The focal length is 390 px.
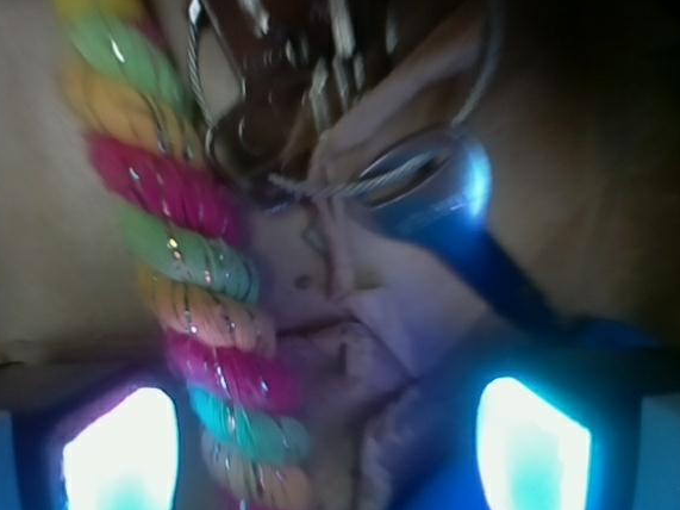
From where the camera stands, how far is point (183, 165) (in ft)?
0.181

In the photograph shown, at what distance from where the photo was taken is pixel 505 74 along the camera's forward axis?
0.071m

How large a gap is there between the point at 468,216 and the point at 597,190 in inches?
1.10

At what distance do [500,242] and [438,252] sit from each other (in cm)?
1.3

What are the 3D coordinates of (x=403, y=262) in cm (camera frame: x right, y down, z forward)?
(1.2, 0.1, 7.4)

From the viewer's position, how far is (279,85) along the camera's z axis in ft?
0.203

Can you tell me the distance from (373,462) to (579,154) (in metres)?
0.073

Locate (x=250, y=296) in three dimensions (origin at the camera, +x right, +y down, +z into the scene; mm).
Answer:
(-15, 7, 67)

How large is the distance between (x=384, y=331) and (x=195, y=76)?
0.181ft

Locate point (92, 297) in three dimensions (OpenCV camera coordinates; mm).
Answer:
(-43, 7, 64)

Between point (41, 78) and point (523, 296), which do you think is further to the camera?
point (523, 296)

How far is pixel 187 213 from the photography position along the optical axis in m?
0.056

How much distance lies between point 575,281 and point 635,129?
1.25 inches

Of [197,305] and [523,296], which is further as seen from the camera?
[523,296]

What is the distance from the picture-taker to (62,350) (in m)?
0.064

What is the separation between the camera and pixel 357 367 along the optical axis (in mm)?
75

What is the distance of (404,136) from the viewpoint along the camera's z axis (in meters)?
0.066

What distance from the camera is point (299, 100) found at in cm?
6.3

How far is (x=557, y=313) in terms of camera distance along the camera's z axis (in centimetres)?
8.2

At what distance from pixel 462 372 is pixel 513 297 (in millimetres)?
18
